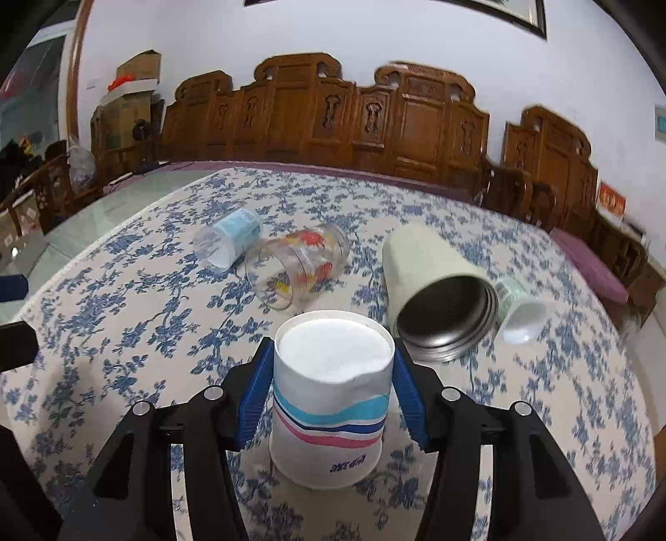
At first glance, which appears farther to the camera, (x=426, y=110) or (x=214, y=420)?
(x=426, y=110)

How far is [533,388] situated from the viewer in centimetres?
17.6

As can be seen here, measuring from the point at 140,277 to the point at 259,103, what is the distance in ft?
4.52

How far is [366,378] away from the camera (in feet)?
0.29

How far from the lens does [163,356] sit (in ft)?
0.61

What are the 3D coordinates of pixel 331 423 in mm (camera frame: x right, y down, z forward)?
(0, 59, 93)

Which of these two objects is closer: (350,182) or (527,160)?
(350,182)

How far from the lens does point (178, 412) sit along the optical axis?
0.218 ft

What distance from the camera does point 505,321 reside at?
0.21m

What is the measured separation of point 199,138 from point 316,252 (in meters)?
1.67

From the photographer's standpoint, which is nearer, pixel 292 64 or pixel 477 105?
pixel 477 105

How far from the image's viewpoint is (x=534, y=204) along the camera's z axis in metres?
0.66

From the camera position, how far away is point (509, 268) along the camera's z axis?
35.1 centimetres

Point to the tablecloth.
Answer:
[125,325]

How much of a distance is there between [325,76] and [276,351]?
148.0 cm

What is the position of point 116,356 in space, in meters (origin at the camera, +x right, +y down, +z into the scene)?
(-0.202, 0.071, 0.170)

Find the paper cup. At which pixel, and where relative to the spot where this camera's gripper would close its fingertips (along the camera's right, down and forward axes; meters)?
(329, 400), offset (-0.002, 0.008, -0.041)

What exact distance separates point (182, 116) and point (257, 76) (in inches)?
25.41

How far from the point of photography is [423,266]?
0.605ft
